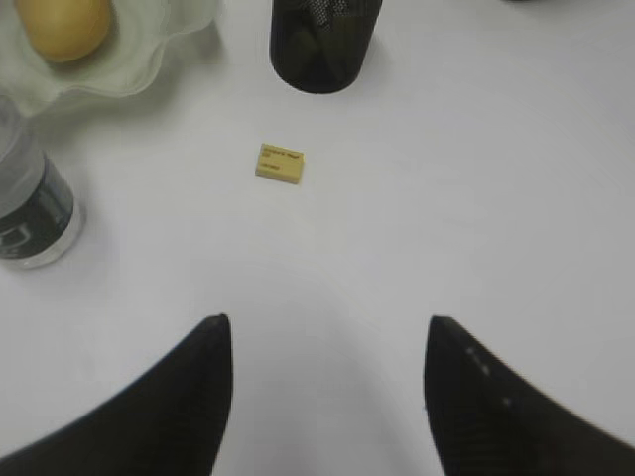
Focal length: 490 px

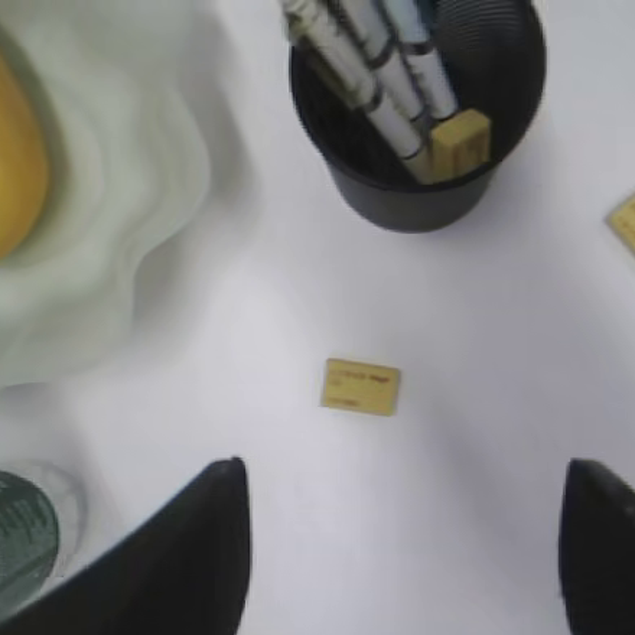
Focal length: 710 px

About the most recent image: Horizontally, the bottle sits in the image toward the left.
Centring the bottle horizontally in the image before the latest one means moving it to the right.
